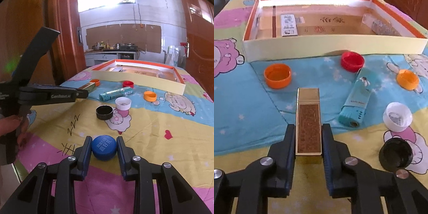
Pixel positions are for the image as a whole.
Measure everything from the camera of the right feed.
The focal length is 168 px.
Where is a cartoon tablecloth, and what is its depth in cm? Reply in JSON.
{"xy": [215, 113], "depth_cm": 14.8}
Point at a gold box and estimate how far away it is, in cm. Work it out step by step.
Position in the image: (308, 124)
Opposite edges: (296, 121), (321, 121)
Apparent span = 321 - 296 = 25 px
Physical span: about 1.8 cm
Depth = focal length * physical span / apparent span = 168 * 1.8 / 25 = 12.1 cm
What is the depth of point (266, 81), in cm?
17.5
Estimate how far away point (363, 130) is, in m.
0.145
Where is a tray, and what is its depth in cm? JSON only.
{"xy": [333, 49], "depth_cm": 21.9}
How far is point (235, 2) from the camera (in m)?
0.432
